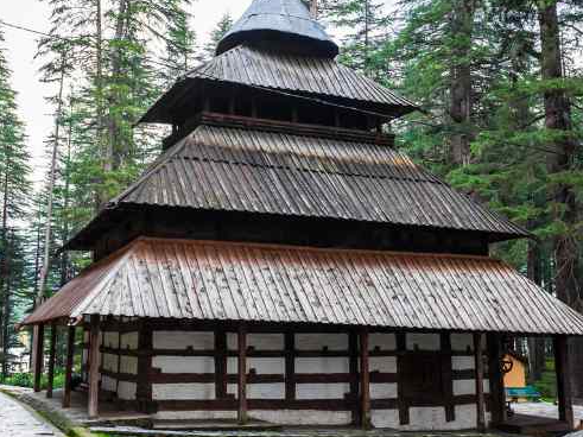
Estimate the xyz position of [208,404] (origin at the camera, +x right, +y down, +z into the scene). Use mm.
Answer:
(-1795, 4004, 13535)

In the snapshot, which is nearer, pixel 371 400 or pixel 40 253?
pixel 371 400

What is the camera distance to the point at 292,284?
44.9 feet

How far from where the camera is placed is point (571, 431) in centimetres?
1561

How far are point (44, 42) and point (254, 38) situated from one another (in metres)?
15.8

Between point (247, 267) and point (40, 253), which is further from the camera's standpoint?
point (40, 253)

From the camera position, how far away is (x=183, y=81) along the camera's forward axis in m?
16.3

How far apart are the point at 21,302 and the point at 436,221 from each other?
47384 millimetres

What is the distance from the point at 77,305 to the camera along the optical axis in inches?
466

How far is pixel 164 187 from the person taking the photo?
13758 mm

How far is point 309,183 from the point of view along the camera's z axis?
15831 mm

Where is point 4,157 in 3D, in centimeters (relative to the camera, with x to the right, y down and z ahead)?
(-2287, -487, 4946)

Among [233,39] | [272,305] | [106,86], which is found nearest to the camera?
[272,305]

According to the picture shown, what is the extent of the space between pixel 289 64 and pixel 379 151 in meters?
3.79

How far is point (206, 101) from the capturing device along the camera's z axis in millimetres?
17081

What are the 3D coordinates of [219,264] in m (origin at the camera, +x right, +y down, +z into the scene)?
(-1.57, 0.99, 13.58)

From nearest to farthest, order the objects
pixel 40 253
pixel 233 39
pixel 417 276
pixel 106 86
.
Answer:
pixel 417 276
pixel 233 39
pixel 106 86
pixel 40 253

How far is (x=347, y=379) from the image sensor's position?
14940 mm

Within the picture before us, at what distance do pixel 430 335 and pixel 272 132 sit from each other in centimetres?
685

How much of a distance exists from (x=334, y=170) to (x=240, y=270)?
4574 mm

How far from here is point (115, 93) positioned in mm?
29639

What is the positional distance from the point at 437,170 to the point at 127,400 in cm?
2102

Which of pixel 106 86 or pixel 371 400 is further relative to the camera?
pixel 106 86
